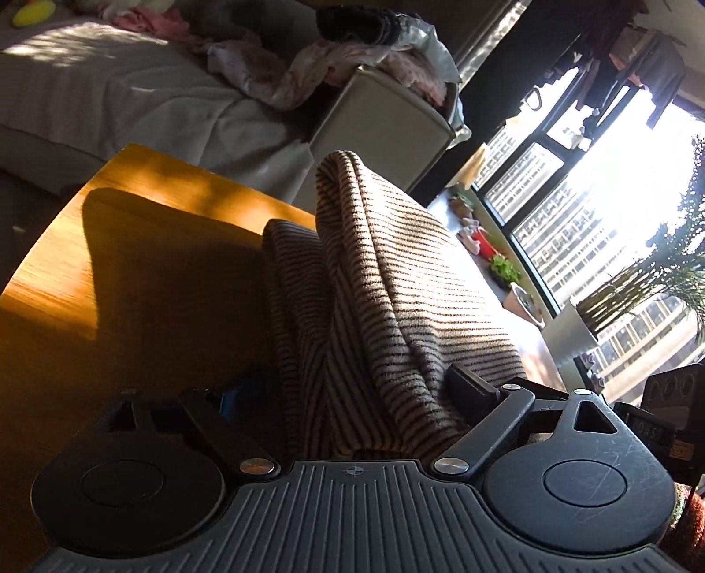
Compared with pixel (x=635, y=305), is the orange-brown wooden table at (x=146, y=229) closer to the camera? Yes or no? Yes.
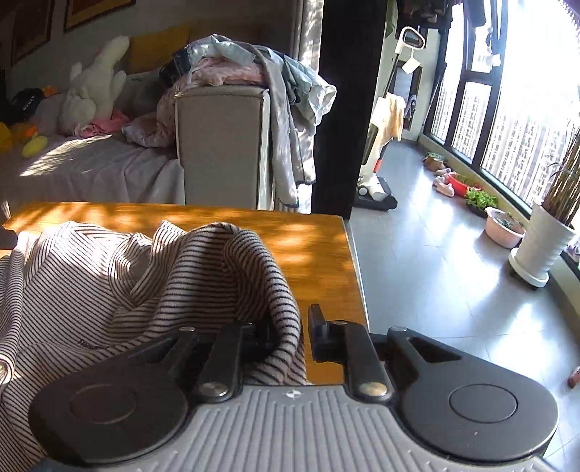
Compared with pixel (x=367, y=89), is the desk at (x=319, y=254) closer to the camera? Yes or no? Yes.
